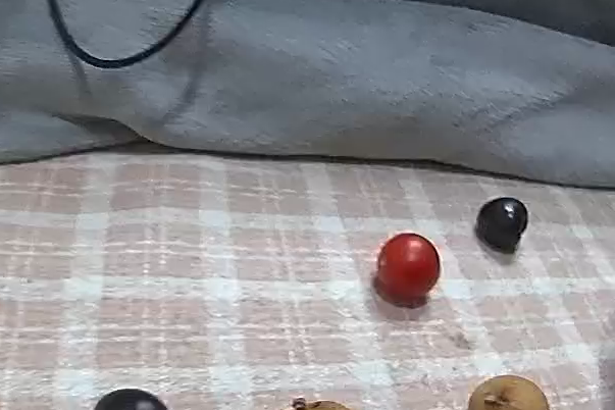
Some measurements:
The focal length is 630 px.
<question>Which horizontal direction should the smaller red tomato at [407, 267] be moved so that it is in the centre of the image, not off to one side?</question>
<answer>Left.</answer>
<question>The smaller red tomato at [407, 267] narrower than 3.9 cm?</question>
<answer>Yes.</answer>
